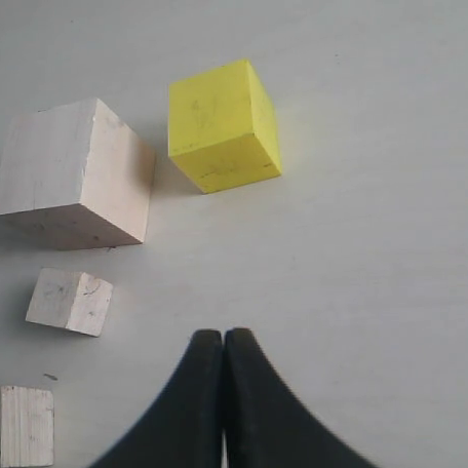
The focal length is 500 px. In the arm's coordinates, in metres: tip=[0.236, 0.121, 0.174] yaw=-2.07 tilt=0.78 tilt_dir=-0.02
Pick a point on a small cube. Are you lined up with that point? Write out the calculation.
Small cube: pixel (0, 426)
Where the gripper would land, going straight down: (354, 386)
Gap right in the image ≈ -0.213 m
Gap up in the image ≈ -0.025 m
Image right, in the arm's axes = (cos(yaw), sin(yaw)) = (cos(-2.07), sin(-2.07)) = (-0.479, -0.878)
Image up, in the arm's axes = (-sin(yaw), cos(yaw)) = (0.878, -0.479)
Move = gap right × image right + gap up × image up = -0.213 × (-0.479, -0.878) + (-0.025) × (0.878, -0.479) = (0.080, 0.199) m
New position = tip + move = (0.236, 0.121) + (0.080, 0.199) = (0.316, 0.320) m
Length of the move = √(0.080² + 0.199²) = 0.214 m
Lined up (within 0.02 m)? 0.214 ≥ 0.02, so no
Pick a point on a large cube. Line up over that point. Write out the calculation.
Large cube: pixel (76, 169)
Where the gripper would land, going straight down: (354, 386)
Gap right in the image ≈ -0.157 m
Gap up in the image ≈ 0.133 m
Image right, in the arm's axes = (cos(yaw), sin(yaw)) = (cos(-2.07), sin(-2.07)) = (-0.479, -0.878)
Image up, in the arm's axes = (-sin(yaw), cos(yaw)) = (0.878, -0.479)
Move = gap right × image right + gap up × image up = -0.157 × (-0.479, -0.878) + 0.133 × (0.878, -0.479) = (0.192, 0.074) m
New position = tip + move = (0.236, 0.121) + (0.192, 0.074) = (0.428, 0.195) m
Length of the move = √(0.192² + 0.074²) = 0.206 m
Lined up before the move (within 0.02 m)? 0.206 ≥ 0.02, so no
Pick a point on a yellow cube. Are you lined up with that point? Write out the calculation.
Yellow cube: pixel (222, 115)
Where the gripper would land, going straight down: (354, 386)
Gap right in the image ≈ -0.063 m
Gap up in the image ≈ 0.165 m
Image right, in the arm's axes = (cos(yaw), sin(yaw)) = (cos(-2.07), sin(-2.07)) = (-0.479, -0.878)
Image up, in the arm's axes = (-sin(yaw), cos(yaw)) = (0.878, -0.479)
Move = gap right × image right + gap up × image up = -0.063 × (-0.479, -0.878) + 0.165 × (0.878, -0.479) = (0.175, -0.024) m
New position = tip + move = (0.236, 0.121) + (0.175, -0.024) = (0.411, 0.097) m
Length of the move = √(0.175² + (-0.024)²) = 0.177 m
Lined up (within 0.02 m)? 0.177 ≥ 0.02, so no
